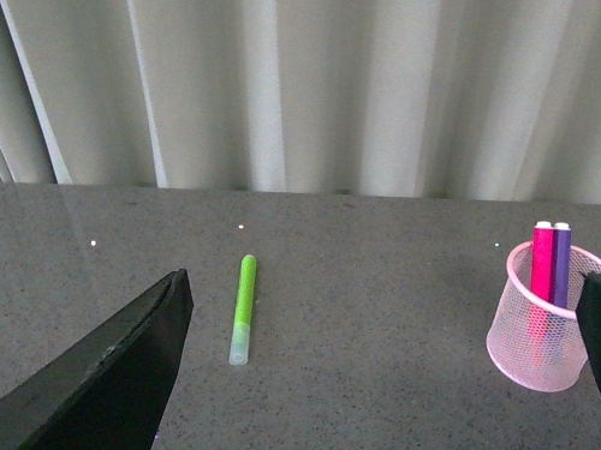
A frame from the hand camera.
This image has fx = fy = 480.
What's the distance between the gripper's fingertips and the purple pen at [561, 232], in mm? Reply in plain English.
The purple pen at [561, 232] is located 332 mm from the end effector's fingertips.

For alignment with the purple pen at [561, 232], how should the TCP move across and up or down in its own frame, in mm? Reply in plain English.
To center the purple pen at [561, 232] on the tool axis, the gripper moves 174 mm to the right and 152 mm down.

